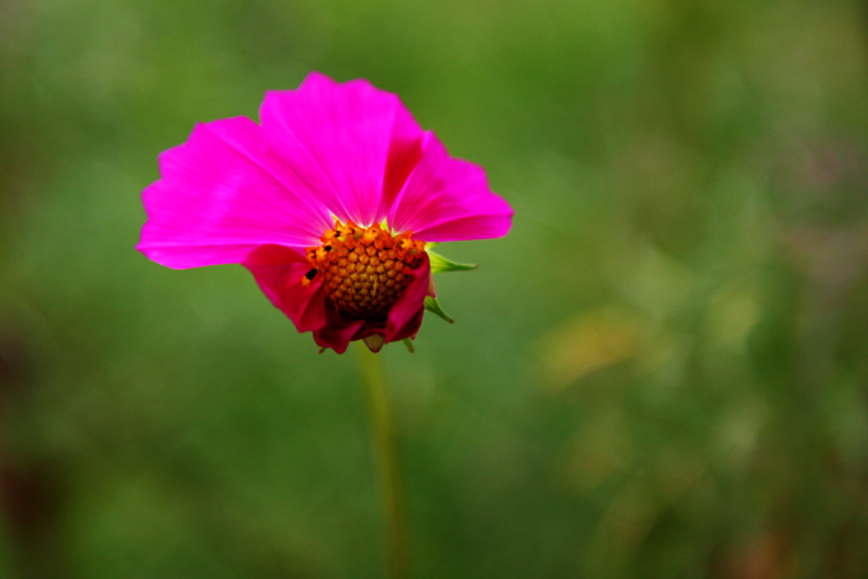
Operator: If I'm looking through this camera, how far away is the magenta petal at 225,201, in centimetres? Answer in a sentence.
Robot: From the lens, the magenta petal at 225,201 is about 14.4 centimetres away.
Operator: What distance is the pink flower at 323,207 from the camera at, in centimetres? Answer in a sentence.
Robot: The distance from the camera to the pink flower at 323,207 is 15.0 centimetres.
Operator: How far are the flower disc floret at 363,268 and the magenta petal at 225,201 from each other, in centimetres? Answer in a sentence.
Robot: The real-world distance between the flower disc floret at 363,268 and the magenta petal at 225,201 is approximately 2.3 centimetres.
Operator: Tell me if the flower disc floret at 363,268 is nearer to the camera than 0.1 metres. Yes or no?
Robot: No.
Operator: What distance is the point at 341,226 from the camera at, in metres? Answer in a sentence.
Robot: From the lens, the point at 341,226 is about 0.154 metres away.
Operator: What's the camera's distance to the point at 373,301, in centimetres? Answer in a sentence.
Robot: The camera sees the point at 373,301 at a depth of 14.7 centimetres.
